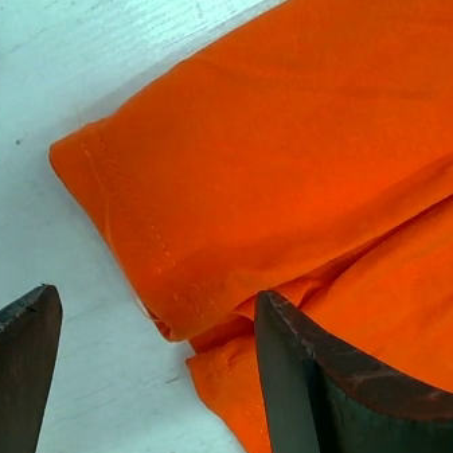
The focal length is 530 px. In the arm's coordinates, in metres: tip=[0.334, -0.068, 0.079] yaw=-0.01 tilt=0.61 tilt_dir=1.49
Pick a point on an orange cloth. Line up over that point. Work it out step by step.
Orange cloth: pixel (386, 155)
Where the gripper would land: (154, 251)
Error right in the image ≈ 0.090 m
Error up in the image ≈ 0.034 m
Image right, in the arm's axes = (cos(yaw), sin(yaw)) = (cos(-0.01), sin(-0.01)) = (1.000, -0.010)
Image up, in the arm's axes = (-sin(yaw), cos(yaw)) = (0.010, 1.000)
Move = error right × image right + error up × image up = 0.090 × (1.000, -0.010) + 0.034 × (0.010, 1.000) = (0.090, 0.033) m
Goal = tip + move = (0.334, -0.068) + (0.090, 0.033) = (0.424, -0.035) m
Distance to move = √(0.090² + 0.033²) = 0.096 m
Lined up already (within 0.02 m)? 0.096 ≥ 0.02, so no
